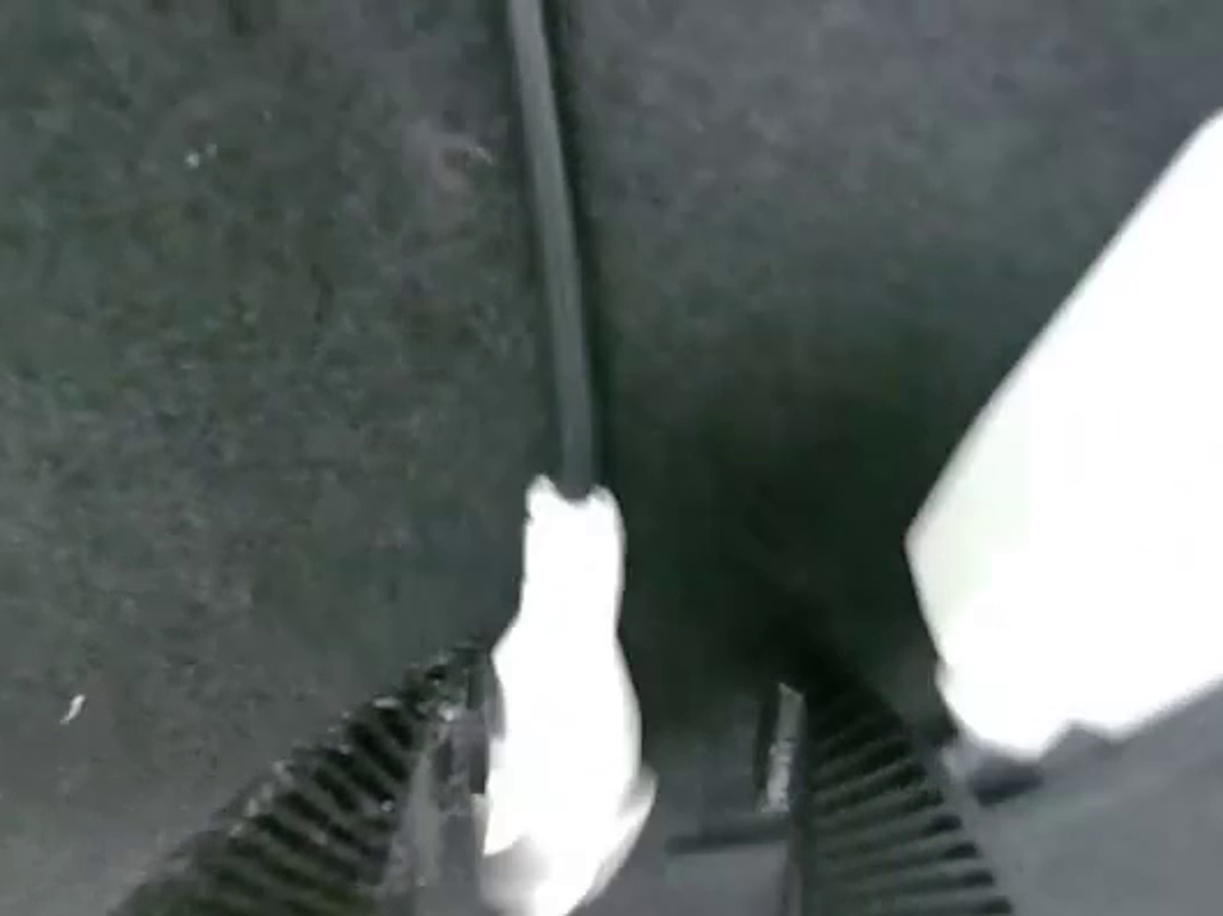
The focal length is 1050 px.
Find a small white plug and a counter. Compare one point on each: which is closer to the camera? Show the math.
Small white plug: pixel (559, 695), depth ≈ 12.1 cm
Counter: pixel (128, 347), depth ≈ 9.6 cm
Compare the depths: 9.6 < 12.1
Closer: counter
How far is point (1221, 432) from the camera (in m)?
0.09
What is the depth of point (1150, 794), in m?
0.14
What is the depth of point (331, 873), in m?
0.09
